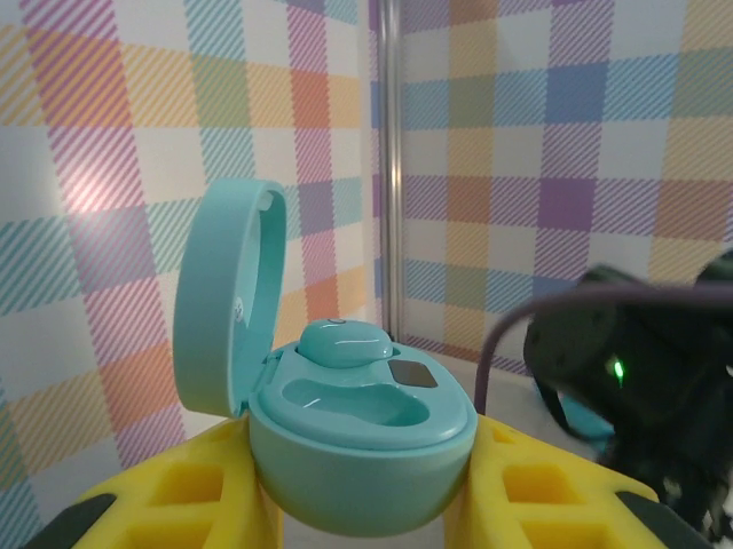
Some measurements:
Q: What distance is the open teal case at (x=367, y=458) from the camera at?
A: 6 cm
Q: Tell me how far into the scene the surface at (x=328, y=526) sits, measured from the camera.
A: 7 cm
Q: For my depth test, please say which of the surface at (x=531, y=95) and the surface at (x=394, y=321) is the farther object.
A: The surface at (x=394, y=321)
